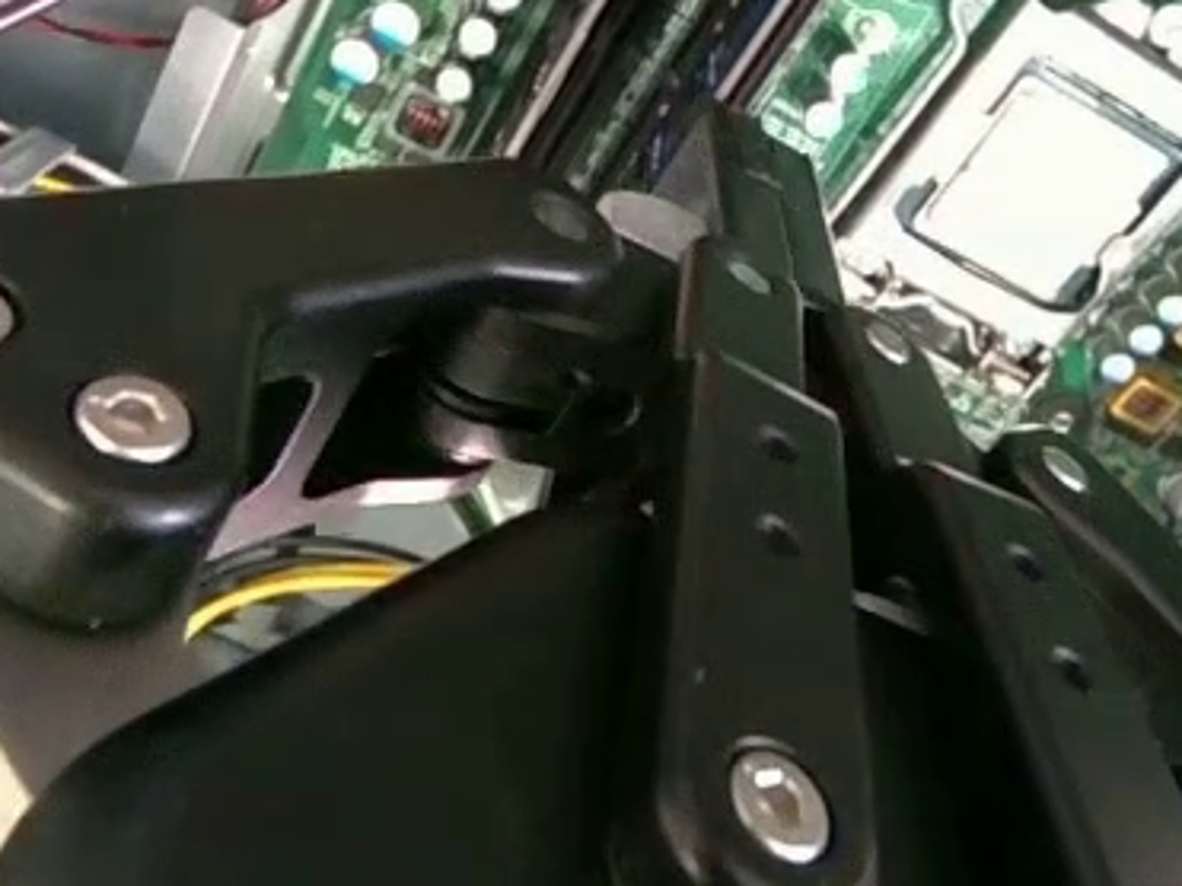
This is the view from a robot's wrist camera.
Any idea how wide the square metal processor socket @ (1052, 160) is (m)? The square metal processor socket @ (1052, 160): about 0.055 m.
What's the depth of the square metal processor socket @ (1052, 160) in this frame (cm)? Roughly 21.2 cm.
